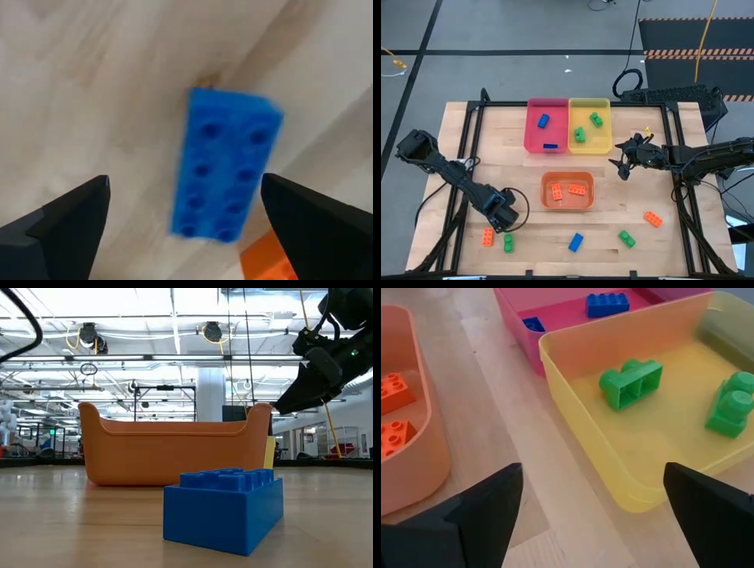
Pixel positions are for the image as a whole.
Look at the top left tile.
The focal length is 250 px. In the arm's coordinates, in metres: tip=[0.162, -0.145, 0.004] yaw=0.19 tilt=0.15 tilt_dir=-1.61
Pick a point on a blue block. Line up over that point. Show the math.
Blue block: at (226, 171)
Where the gripper would land: (184, 186)
Error right in the image: about 0.016 m
Error up in the image: about 0.013 m
Image right, in the arm's axes = (cos(yaw), sin(yaw)) = (cos(0.19), sin(0.19)) = (0.982, 0.189)
Image up, in the arm's axes = (-sin(yaw), cos(yaw)) = (-0.189, 0.982)
Move = error right * image right + error up * image up = 0.016 * (0.982, 0.189) + 0.013 * (-0.189, 0.982) = (0.013, 0.016) m
Goal = tip + move = (0.162, -0.145) + (0.013, 0.016) = (0.175, -0.129) m
Length of the move = sqrt(0.013^2 + 0.016^2) = 0.021 m
Already lined up (within 0.02 m)? 0.021 >= 0.02, so no
